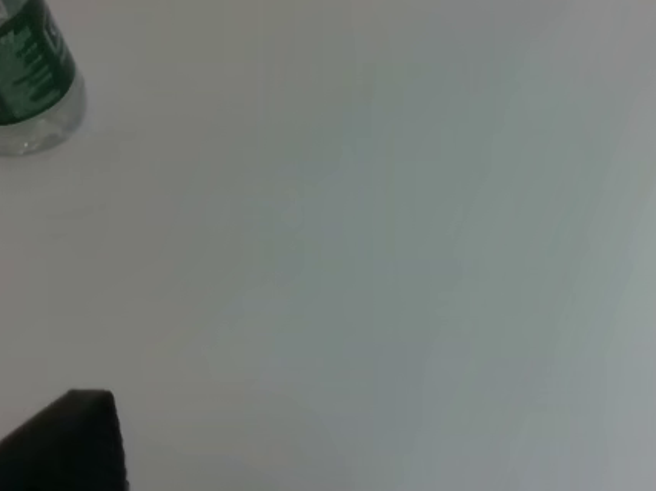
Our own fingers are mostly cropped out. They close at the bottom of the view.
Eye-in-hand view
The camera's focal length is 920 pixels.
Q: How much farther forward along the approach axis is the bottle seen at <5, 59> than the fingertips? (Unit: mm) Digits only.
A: 250
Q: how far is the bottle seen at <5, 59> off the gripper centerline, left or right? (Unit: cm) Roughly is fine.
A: 16 left
